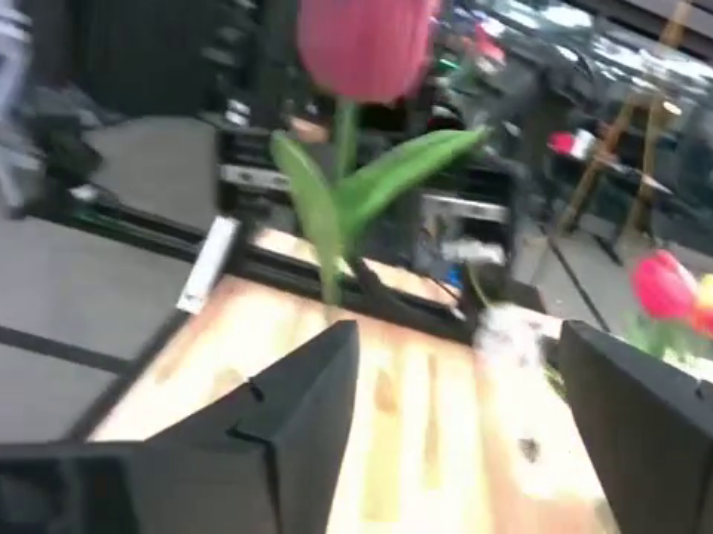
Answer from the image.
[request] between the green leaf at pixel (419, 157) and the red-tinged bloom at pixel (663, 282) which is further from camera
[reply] The red-tinged bloom
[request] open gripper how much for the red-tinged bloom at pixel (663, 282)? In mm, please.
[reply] 48 mm
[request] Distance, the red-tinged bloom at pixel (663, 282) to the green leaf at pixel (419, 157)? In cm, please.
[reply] 21.3 cm
